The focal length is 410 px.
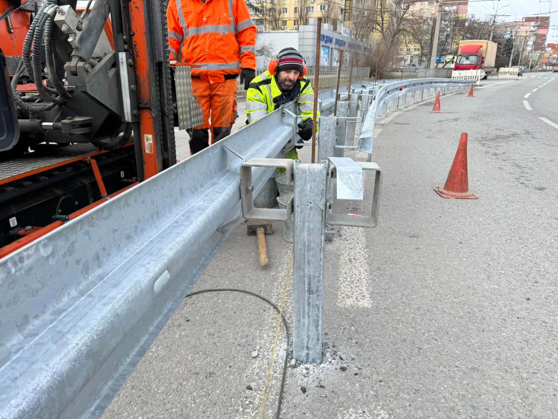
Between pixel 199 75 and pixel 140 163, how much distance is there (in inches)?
66.3

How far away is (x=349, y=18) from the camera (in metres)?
48.1

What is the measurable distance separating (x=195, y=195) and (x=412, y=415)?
4.88 feet

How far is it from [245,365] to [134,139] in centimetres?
214

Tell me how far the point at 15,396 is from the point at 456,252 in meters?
3.60

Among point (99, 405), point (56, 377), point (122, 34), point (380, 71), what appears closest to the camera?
point (56, 377)

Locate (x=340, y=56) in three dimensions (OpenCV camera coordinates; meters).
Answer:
(0.63, -1.57, 4.18)

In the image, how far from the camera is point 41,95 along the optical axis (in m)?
2.90

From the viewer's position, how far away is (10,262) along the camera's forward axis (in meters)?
0.73

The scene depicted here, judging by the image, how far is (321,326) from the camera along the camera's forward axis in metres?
2.21

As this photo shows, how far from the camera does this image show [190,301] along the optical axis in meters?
2.92

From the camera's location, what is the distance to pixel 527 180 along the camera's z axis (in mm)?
5776

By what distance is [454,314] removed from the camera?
2757 mm

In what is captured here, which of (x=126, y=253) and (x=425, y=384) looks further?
(x=425, y=384)

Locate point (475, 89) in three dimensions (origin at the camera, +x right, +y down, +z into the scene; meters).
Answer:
(12.39, -7.57, 25.76)

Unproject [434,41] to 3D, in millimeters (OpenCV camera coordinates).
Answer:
(13987, -15125, 36715)

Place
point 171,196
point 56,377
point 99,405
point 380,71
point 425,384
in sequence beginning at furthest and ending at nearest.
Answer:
point 380,71, point 425,384, point 171,196, point 99,405, point 56,377

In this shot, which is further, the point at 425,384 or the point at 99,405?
the point at 425,384

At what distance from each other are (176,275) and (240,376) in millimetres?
1214

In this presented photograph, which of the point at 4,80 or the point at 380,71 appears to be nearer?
the point at 4,80

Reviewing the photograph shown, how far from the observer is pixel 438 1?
130 feet

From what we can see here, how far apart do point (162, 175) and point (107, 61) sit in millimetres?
2099

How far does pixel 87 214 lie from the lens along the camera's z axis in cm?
94
